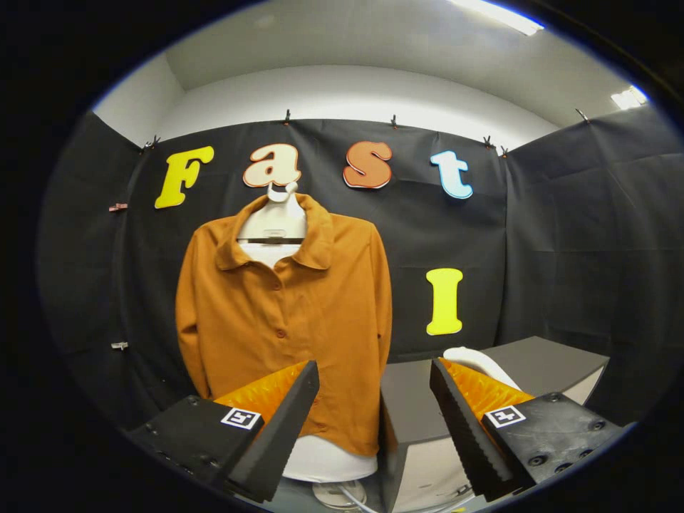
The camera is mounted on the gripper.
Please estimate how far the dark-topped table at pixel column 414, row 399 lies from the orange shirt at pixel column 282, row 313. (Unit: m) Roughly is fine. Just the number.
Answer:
0.29
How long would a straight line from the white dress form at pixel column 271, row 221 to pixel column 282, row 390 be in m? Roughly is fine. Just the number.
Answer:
0.37
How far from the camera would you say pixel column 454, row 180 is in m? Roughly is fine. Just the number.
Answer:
0.90
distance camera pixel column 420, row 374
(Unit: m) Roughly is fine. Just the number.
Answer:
0.42
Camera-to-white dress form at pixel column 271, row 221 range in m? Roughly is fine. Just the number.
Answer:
0.42
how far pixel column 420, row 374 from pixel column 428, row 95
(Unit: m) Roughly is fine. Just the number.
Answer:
1.73
